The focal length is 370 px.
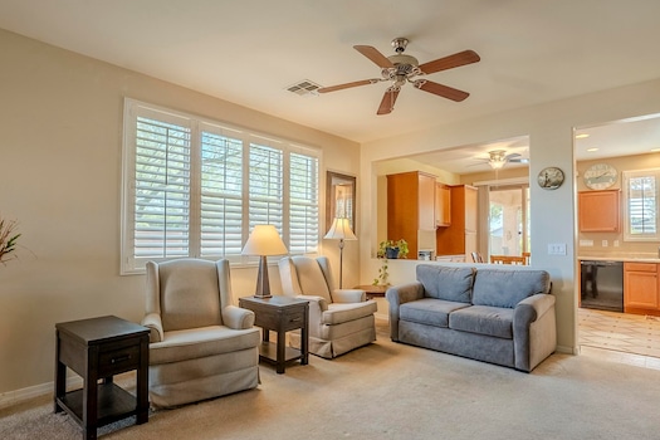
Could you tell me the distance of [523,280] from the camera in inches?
160

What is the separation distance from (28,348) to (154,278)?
3.42 ft

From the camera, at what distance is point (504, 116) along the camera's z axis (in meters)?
4.60

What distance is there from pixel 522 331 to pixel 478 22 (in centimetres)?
267

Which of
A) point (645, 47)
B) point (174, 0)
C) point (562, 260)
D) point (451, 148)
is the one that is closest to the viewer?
point (174, 0)

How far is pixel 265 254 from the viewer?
12.3 feet

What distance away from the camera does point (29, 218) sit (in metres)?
3.03

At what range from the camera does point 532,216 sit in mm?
4347

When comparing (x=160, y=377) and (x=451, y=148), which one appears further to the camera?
(x=451, y=148)

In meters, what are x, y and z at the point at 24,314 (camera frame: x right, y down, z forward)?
(-2.40, 0.75, 2.97)

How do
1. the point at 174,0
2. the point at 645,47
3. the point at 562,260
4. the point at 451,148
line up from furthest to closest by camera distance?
the point at 451,148
the point at 562,260
the point at 645,47
the point at 174,0

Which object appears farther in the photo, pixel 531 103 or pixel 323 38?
pixel 531 103

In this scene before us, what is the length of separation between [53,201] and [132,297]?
105 centimetres

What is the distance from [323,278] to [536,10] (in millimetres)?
3364

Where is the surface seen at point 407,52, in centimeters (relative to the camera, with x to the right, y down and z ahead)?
(67, -142, 323)

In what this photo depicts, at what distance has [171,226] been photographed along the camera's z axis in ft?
12.5

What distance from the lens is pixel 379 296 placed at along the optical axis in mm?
5042

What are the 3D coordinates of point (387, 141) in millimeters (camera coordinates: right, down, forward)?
(899, -1200, 5807)

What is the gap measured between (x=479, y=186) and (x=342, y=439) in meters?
6.94

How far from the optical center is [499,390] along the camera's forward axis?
3.02m

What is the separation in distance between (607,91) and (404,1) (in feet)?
9.17

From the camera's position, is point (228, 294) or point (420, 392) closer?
point (420, 392)

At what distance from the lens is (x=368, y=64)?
3.44 m
